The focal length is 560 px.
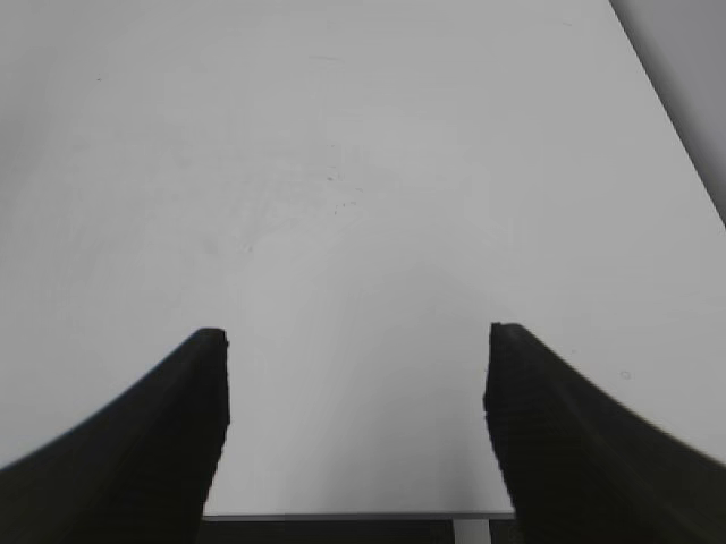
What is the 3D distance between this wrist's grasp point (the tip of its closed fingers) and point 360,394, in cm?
25.1

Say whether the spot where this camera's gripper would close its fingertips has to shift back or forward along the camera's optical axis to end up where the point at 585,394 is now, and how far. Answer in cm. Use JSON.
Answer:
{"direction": "back", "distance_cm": 3.2}

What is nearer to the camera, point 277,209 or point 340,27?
point 277,209

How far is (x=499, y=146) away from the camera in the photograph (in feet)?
1.640

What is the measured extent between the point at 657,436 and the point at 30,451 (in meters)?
0.372

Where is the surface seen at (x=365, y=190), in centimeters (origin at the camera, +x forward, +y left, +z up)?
(46.9, 0.0, 5.1)

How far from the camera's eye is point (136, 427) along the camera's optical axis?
8.0cm

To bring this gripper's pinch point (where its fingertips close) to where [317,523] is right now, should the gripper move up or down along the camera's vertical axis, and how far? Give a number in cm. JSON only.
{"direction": "down", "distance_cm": 13.3}

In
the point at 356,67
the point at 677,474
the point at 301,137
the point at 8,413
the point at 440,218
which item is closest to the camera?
the point at 677,474

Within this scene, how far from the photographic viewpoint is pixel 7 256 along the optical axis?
42.9cm

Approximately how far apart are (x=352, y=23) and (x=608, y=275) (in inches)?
15.26

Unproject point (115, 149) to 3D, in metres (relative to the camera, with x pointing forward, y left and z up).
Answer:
(0.499, 0.223, 0.091)

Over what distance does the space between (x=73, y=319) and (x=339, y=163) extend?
24.0 cm

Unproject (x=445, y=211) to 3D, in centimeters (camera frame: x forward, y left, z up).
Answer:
(45.5, -6.5, 3.3)

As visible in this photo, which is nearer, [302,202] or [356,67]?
[302,202]

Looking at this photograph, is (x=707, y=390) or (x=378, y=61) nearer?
(x=707, y=390)

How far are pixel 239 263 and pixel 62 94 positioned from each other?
0.925ft

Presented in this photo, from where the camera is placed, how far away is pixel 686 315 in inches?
15.63

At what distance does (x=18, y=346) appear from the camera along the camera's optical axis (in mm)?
384

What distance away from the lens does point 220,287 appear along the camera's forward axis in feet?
1.353

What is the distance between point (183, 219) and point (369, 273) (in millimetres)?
159

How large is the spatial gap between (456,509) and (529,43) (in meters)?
0.472

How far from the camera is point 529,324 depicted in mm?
393

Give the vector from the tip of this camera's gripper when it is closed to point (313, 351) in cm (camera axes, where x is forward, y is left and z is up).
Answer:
(26.0, 3.4, -4.4)

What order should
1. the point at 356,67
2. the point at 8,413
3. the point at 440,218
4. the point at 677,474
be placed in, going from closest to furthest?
the point at 677,474, the point at 8,413, the point at 440,218, the point at 356,67

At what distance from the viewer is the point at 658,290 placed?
1.343 ft

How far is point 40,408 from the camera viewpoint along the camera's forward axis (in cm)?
35.8
